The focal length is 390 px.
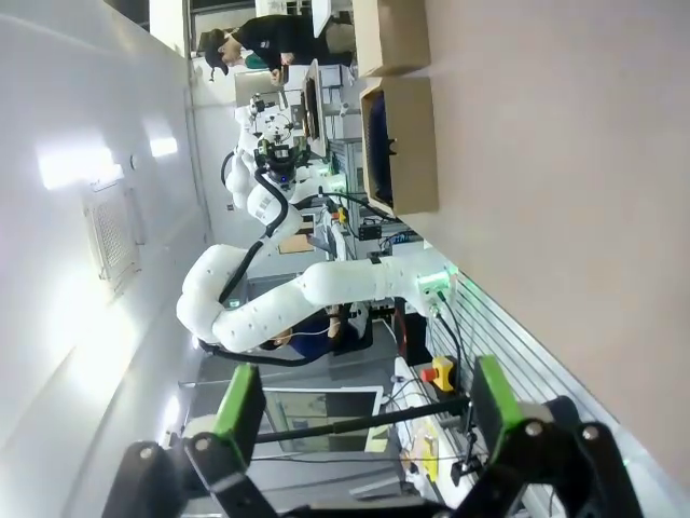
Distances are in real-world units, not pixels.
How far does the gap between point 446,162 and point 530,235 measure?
247 millimetres

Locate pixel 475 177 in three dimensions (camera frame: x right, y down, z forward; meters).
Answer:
(0.186, -0.126, 0.520)

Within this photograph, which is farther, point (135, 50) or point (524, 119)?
point (135, 50)

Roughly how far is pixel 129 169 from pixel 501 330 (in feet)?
11.758

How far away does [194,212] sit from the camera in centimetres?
539.9

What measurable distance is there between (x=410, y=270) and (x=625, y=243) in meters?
0.728

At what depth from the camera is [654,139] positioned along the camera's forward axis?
0.212m

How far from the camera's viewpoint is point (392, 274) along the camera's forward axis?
38.72 inches

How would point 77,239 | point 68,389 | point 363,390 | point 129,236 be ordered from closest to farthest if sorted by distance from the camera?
point 363,390, point 68,389, point 77,239, point 129,236

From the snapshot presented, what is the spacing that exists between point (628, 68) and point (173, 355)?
429.1cm

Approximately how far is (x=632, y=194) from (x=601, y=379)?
0.176m

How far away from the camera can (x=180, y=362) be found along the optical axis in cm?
396.5

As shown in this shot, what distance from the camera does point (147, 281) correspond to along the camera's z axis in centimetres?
338.0

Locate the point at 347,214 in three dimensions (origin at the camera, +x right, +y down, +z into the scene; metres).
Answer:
(0.015, -0.351, 2.607)

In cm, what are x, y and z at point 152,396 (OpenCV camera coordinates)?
(-177.6, 120.0, 312.0)

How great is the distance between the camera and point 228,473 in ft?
0.291

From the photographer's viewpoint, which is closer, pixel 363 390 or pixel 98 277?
pixel 363 390

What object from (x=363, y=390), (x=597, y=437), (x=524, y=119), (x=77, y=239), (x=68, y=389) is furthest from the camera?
(x=77, y=239)

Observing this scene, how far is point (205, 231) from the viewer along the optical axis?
600.9 centimetres

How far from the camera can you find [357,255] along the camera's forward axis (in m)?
2.861

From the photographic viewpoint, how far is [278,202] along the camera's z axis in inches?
43.46

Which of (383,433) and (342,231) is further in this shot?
(342,231)

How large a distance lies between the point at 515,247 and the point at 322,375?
413.0 centimetres
